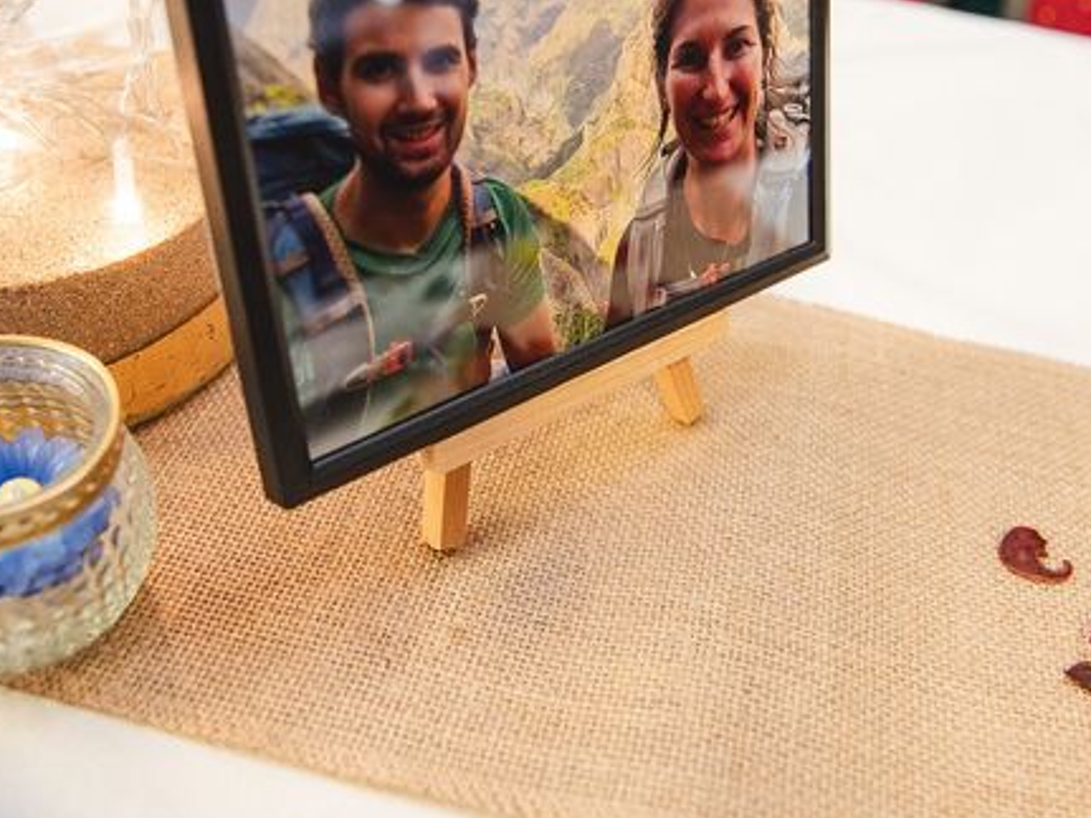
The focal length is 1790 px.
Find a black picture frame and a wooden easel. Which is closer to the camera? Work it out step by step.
Black picture frame: at (236, 158), depth ~ 45.2 cm
Wooden easel: at (550, 403), depth ~ 55.3 cm
Compare the depths: 45.2 < 55.3
Closer: black picture frame
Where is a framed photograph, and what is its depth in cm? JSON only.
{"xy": [497, 105], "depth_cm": 50.3}
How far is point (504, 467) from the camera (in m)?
0.58
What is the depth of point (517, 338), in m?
0.52
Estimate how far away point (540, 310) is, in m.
0.53
